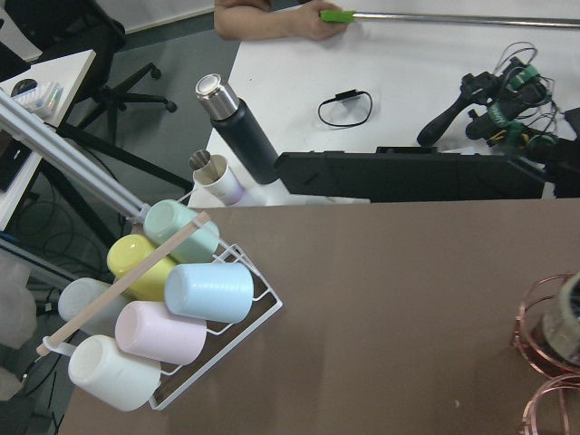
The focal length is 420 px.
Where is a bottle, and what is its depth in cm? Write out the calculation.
Location: (232, 118)
Endpoints: (224, 140), (254, 117)
Apparent span = √((254 - 224)² + (140 - 117)²) = 38 px
Physical span ≈ 7.0 cm
Distance = focal length · physical span / apparent span = 420 · 7.0 / 38 = 77.4 cm
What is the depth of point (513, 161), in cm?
52.7
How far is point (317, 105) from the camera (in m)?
0.914
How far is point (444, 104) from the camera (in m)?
0.792
